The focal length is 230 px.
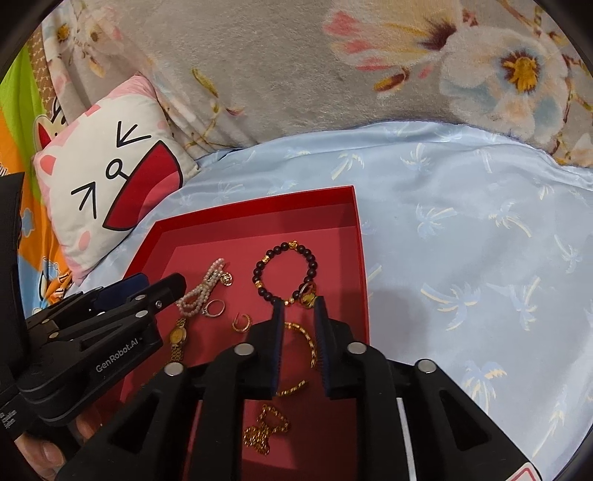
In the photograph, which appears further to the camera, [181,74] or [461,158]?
[181,74]

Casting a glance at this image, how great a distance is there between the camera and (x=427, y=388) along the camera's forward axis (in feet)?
0.181

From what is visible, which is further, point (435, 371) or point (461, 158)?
point (461, 158)

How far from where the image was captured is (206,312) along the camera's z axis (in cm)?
19.8

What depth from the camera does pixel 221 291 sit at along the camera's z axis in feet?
0.704

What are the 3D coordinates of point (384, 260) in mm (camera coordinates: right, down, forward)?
(76, 10, 191)

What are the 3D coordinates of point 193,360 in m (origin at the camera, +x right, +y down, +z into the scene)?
(-0.092, 0.099, 0.172)

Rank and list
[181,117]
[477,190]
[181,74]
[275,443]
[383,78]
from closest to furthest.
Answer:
[275,443] → [477,190] → [383,78] → [181,74] → [181,117]

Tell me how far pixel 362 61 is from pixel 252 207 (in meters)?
0.236

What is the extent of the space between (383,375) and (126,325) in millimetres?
106

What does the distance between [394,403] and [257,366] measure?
0.049 meters

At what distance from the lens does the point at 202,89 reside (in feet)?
1.002

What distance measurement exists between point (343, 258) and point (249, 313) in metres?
0.096

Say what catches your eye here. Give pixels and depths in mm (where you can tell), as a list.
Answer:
- gold chain bracelet [310,341]
- light blue sheet [463,240]: 173 mm
- hoop earring [243,323]

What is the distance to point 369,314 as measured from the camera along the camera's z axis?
16.5cm

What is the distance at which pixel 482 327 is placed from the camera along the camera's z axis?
125mm

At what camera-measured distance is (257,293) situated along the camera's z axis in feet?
0.667

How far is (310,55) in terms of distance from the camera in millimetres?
224
